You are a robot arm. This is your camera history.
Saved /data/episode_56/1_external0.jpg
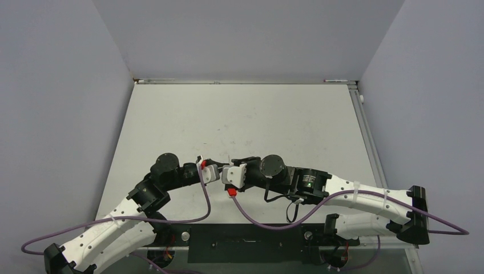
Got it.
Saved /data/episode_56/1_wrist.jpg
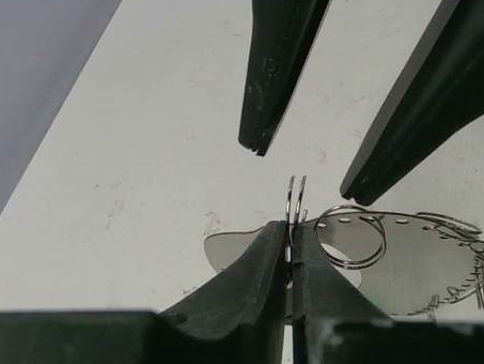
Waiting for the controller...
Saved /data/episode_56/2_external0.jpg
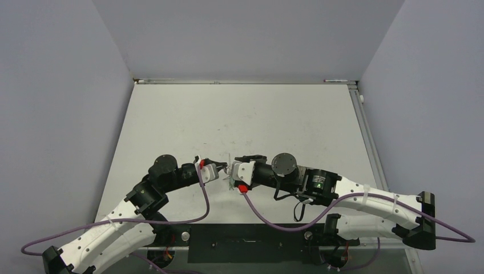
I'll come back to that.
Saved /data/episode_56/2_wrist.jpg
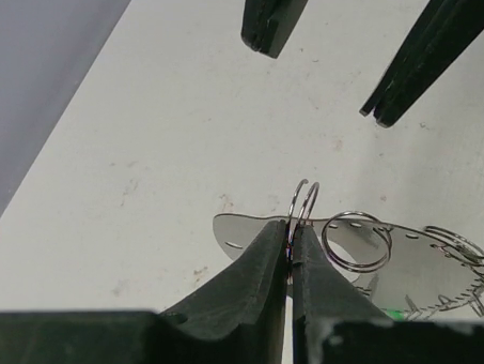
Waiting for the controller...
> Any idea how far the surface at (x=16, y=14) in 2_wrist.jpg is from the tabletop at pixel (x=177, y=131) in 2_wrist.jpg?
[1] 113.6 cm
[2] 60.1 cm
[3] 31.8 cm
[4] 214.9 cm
3
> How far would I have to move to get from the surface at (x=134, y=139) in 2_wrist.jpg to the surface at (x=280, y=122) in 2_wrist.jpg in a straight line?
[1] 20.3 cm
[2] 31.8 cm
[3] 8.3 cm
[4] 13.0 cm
1
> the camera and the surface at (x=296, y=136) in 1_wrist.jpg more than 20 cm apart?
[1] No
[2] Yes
2
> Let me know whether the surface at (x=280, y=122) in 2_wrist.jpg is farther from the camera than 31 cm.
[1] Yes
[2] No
1
